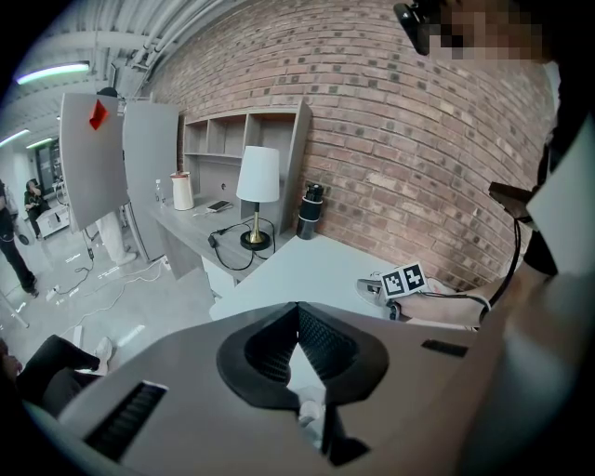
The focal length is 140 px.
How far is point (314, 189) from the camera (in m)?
0.558
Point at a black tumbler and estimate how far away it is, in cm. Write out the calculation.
Location: (310, 207)
Edges: (304, 239), (315, 184)
Span in pixels = √((315 − 304)² + (239 − 184)²) = 56 px
Real span ≈ 25.1 cm
Depth = focal length × real span ÷ span in pixels = 140 × 25.1 ÷ 56 = 62.8 cm
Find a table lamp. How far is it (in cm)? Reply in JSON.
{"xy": [258, 174], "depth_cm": 41.7}
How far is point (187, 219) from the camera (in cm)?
65.0
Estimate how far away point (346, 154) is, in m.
0.545
